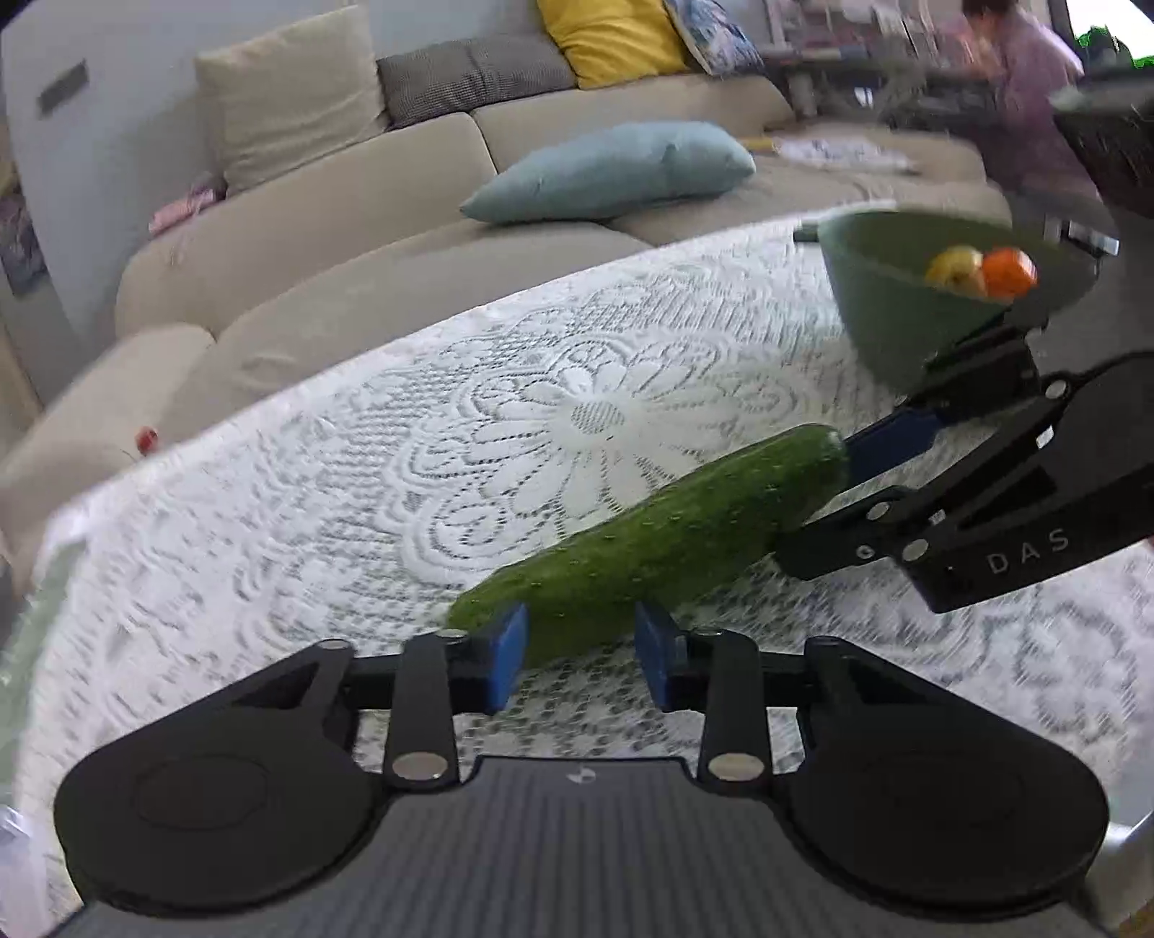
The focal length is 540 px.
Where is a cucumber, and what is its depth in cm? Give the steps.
Location: (683, 542)
Endpoints: (631, 507), (679, 602)
Span in the image = sqrt((679 - 631)^2 + (602 - 507)^2) = 106 px
Physical span ≈ 3.4 cm
Depth = focal length * physical span / span in the image = 540 * 3.4 / 106 = 17.3 cm
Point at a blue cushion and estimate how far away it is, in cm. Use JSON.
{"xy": [606, 174], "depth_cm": 70.4}
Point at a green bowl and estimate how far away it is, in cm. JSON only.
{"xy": [899, 320], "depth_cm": 21.9}
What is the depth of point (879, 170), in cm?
86.5
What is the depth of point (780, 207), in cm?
69.0
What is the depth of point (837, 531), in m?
0.148
